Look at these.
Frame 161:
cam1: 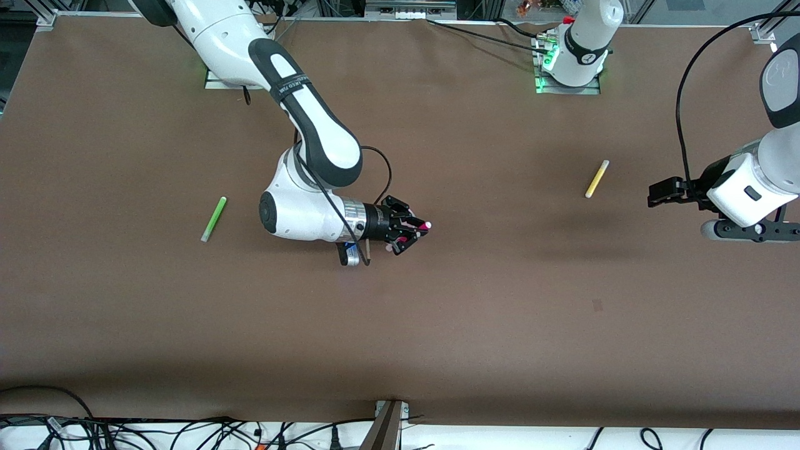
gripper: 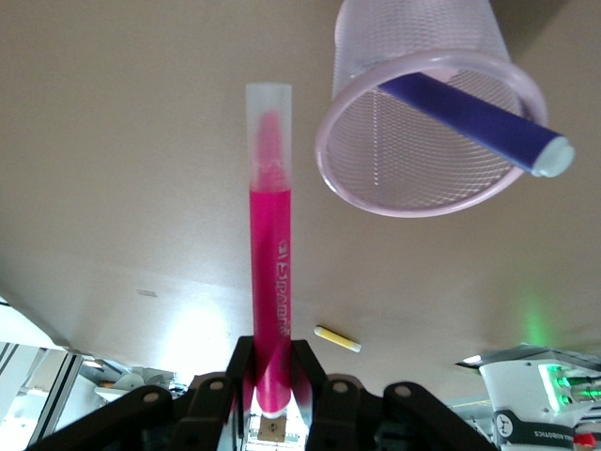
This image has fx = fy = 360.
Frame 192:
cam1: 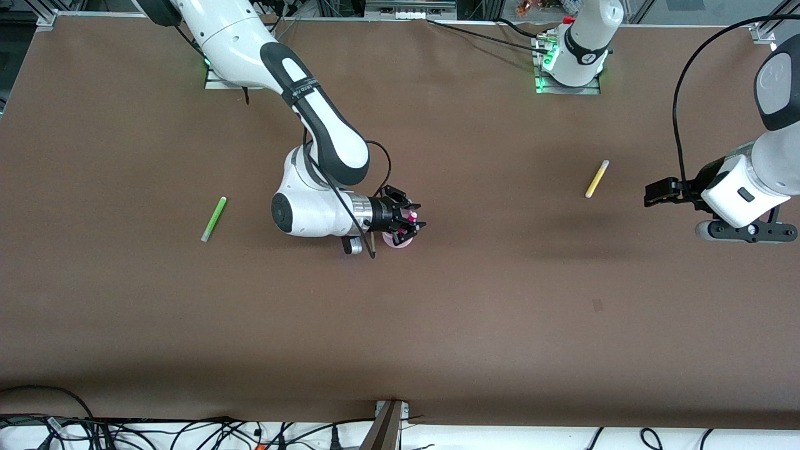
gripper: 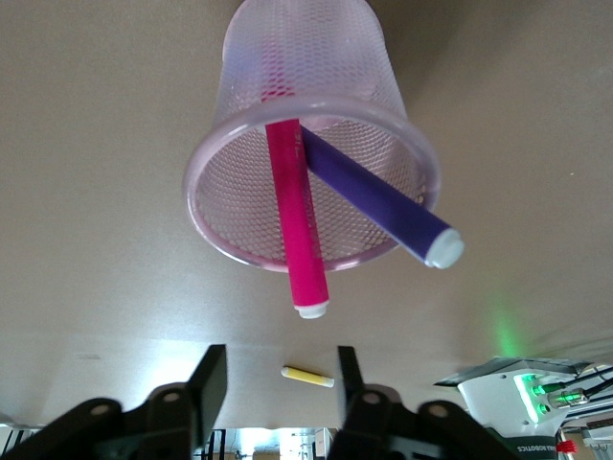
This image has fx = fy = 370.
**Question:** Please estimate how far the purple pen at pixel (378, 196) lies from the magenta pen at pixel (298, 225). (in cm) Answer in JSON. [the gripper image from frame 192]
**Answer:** {"estimate_cm": 3.2}

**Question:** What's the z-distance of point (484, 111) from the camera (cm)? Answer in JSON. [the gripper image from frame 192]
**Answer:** {"estimate_cm": 21.8}

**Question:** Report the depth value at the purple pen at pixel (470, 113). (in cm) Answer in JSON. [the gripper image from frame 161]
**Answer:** {"estimate_cm": 13.1}

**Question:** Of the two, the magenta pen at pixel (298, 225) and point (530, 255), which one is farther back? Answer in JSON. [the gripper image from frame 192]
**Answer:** {"estimate": "point (530, 255)"}

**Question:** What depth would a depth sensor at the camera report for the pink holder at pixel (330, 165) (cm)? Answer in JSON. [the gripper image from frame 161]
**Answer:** {"estimate_cm": 16.1}

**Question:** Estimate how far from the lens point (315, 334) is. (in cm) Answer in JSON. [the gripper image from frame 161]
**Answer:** {"estimate_cm": 66.9}

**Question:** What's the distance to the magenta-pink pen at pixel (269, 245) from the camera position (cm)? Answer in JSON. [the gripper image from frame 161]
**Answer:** {"estimate_cm": 12.8}

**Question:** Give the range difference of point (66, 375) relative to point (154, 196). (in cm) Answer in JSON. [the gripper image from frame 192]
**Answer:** {"estimate_cm": 35.5}

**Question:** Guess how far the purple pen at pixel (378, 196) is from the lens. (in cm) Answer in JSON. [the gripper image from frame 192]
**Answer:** {"estimate_cm": 10.3}

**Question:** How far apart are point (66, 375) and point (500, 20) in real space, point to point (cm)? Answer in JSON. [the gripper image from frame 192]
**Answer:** {"estimate_cm": 75.6}

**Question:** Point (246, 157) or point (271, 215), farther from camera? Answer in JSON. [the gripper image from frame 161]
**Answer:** {"estimate": "point (246, 157)"}

